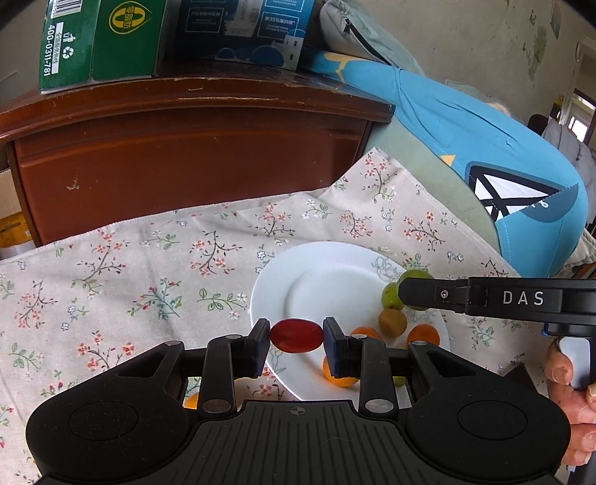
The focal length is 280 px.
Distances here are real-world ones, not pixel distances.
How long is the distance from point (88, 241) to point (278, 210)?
0.240 m

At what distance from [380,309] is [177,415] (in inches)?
10.02

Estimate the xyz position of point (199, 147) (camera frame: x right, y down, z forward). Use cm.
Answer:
(-10.4, -11.5, 26.3)

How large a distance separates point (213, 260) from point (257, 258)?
4.6 centimetres

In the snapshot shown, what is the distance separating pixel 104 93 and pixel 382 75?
36.8 cm

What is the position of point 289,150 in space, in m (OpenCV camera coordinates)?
(-0.011, -0.133, 0.328)

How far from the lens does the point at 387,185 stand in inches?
14.38

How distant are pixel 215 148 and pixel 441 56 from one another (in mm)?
1001

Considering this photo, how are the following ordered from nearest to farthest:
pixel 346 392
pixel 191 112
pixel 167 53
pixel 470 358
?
1. pixel 346 392
2. pixel 191 112
3. pixel 470 358
4. pixel 167 53

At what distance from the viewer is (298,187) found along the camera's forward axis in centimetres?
38.0

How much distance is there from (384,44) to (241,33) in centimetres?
24.3

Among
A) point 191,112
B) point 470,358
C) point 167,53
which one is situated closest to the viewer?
point 191,112

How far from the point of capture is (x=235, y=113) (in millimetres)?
254

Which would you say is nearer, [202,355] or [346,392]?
[202,355]

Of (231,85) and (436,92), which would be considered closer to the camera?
(231,85)

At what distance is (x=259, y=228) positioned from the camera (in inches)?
13.11

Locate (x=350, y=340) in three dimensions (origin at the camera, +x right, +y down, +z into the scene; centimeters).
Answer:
(2.2, 3.5, 11.2)

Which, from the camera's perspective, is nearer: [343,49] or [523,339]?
[523,339]

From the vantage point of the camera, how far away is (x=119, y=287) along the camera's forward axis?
0.726 ft

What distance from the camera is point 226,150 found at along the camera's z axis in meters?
0.283

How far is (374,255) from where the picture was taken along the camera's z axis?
1.071ft

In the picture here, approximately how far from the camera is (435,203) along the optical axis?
0.997ft

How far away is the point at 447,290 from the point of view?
0.148 m
